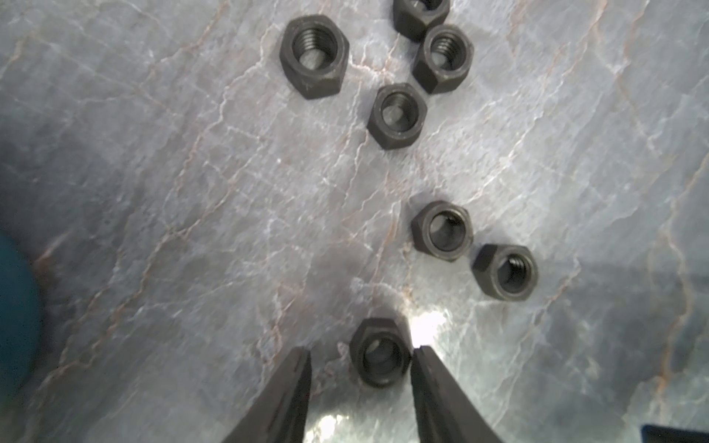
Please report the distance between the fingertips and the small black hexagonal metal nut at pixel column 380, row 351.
10mm
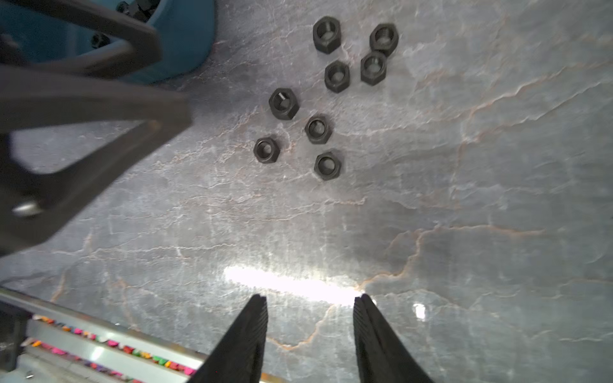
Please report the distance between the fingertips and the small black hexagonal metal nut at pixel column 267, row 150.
141mm
